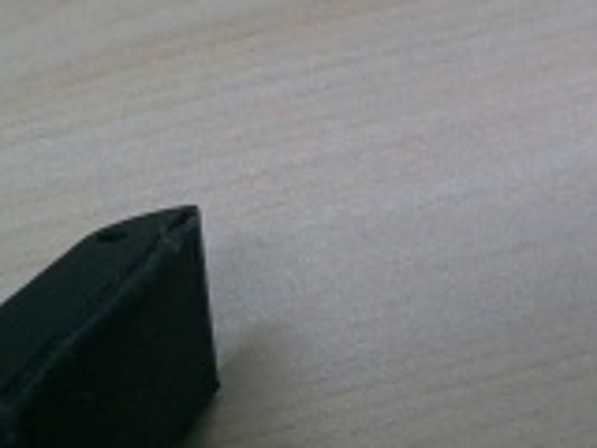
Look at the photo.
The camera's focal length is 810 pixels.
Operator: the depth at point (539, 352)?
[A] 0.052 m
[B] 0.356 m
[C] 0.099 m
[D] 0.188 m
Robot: [C] 0.099 m
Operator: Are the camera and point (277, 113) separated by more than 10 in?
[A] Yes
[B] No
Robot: [B] No
